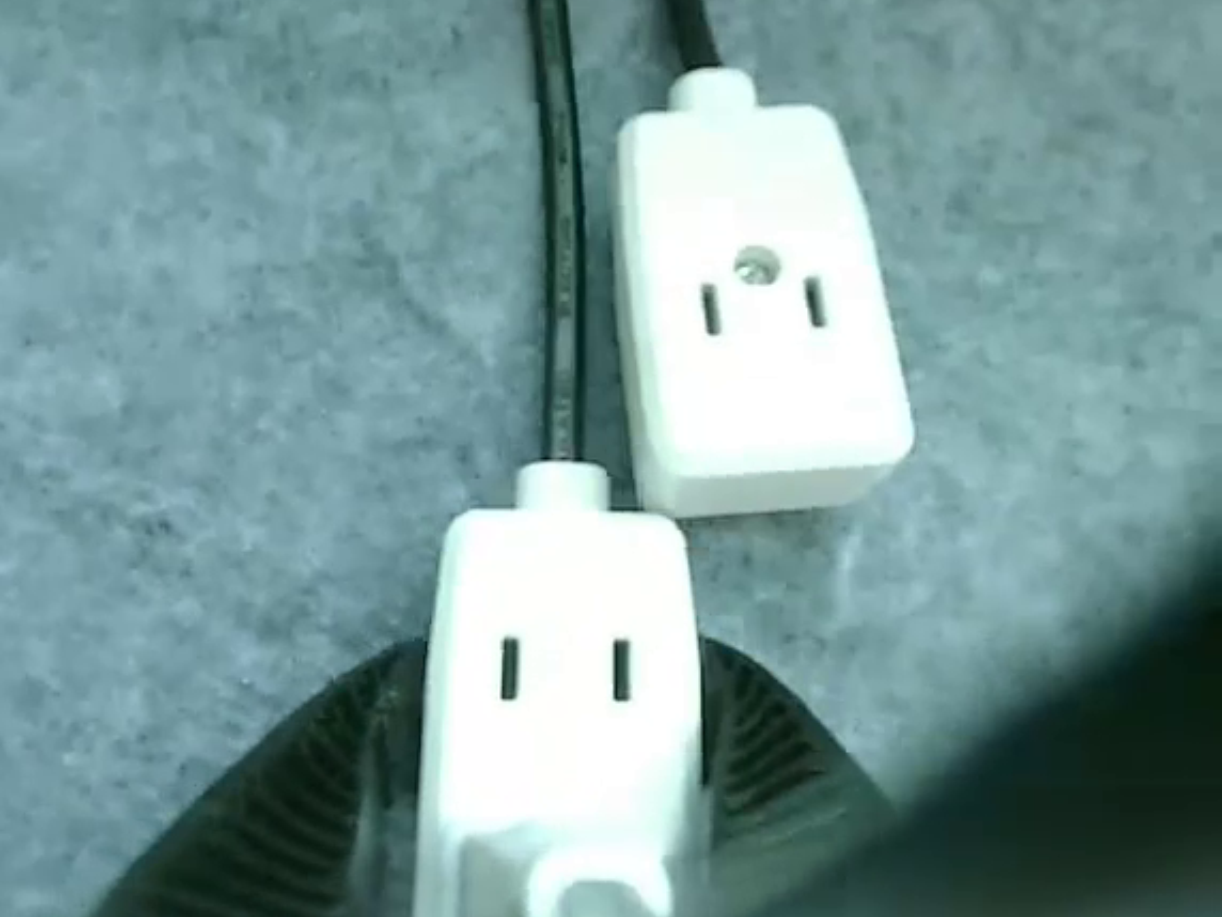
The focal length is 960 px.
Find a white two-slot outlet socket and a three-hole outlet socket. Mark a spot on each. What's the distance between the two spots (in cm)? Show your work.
White two-slot outlet socket: at (556, 605), depth ≈ 9.8 cm
Three-hole outlet socket: at (761, 343), depth ≈ 10.0 cm
Gap across the image ≈ 3.4 cm
Depth gap = 10.0 − 9.8 = 0.2 cm
Distance = √(gap across the image² + depth gap²) = √(3.4² + 0.2²) = 3.4 cm
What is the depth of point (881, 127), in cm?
13.2
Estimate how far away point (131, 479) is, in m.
0.128
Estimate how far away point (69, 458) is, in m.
0.129
